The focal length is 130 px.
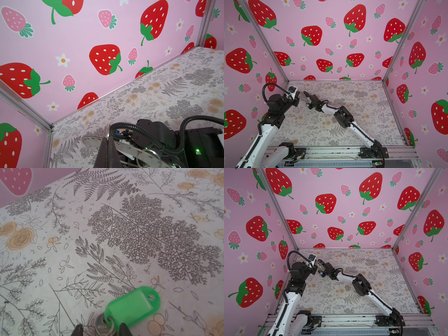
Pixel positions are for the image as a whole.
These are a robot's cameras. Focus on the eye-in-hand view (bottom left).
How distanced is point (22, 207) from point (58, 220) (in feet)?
0.298

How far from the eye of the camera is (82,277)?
128 mm

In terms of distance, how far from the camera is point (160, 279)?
12.1 cm

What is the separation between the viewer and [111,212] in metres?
0.185

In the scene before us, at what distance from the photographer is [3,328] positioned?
0.339 ft

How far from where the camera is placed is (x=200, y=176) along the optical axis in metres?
0.215

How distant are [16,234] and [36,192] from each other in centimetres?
10.6

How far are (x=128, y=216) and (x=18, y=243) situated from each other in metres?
0.154

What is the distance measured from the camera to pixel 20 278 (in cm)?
13.3

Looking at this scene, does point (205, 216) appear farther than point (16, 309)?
Yes

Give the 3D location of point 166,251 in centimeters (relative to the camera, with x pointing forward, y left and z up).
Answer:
(13.9, -5.6, 0.1)

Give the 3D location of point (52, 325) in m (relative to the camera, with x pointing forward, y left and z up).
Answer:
(0.103, 0.051, -0.060)

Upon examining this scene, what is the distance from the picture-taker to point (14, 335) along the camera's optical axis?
3.92 inches

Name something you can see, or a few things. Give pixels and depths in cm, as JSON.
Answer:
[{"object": "bright green plastic tag", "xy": [129, 308], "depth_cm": 10.5}, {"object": "floral-printed tabletop", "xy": [137, 227], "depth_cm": 16.3}]

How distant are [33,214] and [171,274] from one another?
0.216 metres

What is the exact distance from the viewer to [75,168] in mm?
334

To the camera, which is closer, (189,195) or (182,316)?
(182,316)
